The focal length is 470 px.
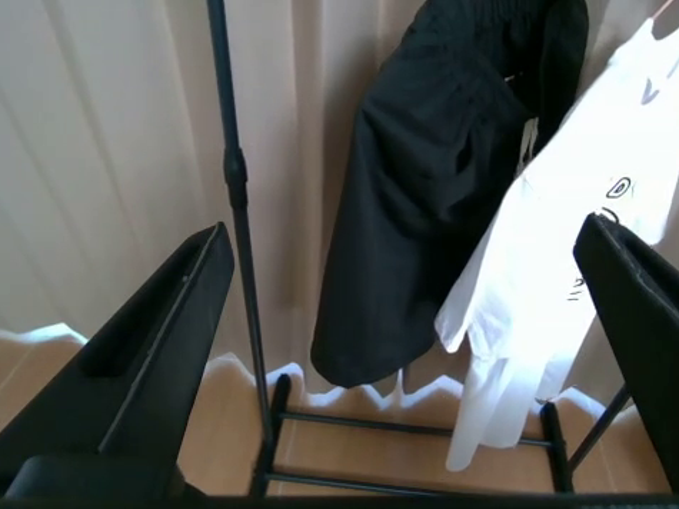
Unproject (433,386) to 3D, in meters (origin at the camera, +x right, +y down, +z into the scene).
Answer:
(0.284, 0.394, 1.363)

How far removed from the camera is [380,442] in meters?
1.235

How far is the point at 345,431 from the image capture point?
125.9cm

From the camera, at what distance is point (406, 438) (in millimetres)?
1246

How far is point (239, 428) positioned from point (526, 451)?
78.0 centimetres

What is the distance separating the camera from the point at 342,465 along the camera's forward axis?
119.3 centimetres

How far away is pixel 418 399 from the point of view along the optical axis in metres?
1.333

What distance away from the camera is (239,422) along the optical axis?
4.178 ft

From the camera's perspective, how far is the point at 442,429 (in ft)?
4.097

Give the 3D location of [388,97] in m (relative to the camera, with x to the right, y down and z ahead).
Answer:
(0.047, -0.148, 0.434)

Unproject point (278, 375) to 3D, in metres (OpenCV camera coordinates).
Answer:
(-0.172, 0.345, 1.340)

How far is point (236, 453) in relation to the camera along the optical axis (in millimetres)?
1210

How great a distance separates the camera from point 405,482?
1.154 metres
